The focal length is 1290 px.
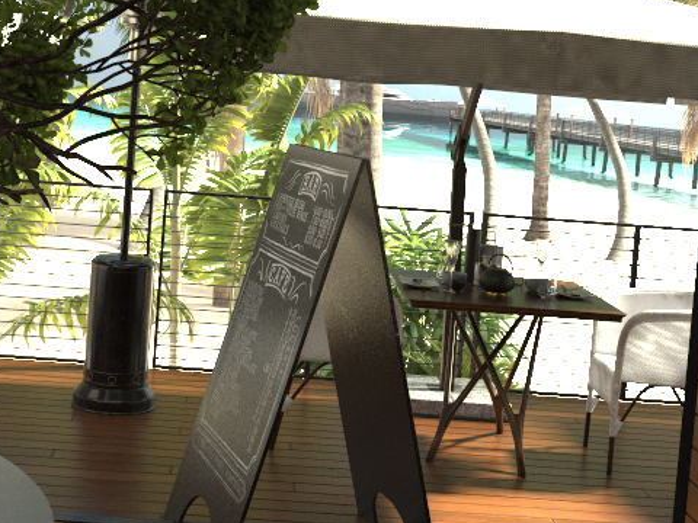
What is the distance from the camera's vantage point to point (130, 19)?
234 inches

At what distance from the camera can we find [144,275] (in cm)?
610

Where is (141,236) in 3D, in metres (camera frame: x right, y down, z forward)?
(-2.01, -0.25, 12.46)

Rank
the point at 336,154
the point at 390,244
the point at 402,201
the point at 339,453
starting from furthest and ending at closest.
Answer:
the point at 402,201 → the point at 390,244 → the point at 339,453 → the point at 336,154

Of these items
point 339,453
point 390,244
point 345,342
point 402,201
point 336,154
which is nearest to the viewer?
point 336,154

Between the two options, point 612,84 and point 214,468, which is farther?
point 612,84

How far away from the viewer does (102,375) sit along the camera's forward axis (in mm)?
6105

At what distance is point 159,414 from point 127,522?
159 cm

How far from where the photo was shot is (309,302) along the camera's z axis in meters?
4.05

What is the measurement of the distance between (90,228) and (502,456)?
25124 millimetres

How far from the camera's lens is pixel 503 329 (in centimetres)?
1173

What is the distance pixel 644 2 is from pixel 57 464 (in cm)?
305

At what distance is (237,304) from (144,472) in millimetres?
996

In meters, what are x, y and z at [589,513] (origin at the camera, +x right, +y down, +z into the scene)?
(0.95, 0.99, 5.27)

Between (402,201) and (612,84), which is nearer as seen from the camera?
(612,84)

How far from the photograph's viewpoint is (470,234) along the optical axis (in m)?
6.08

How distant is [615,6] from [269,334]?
2.04 m

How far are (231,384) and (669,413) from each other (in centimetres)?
341

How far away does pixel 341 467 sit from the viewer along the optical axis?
5.59m

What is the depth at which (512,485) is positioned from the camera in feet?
18.2

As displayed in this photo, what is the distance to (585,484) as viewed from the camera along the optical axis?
5.66m

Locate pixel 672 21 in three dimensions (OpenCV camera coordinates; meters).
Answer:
(1.26, -0.94, 5.04)
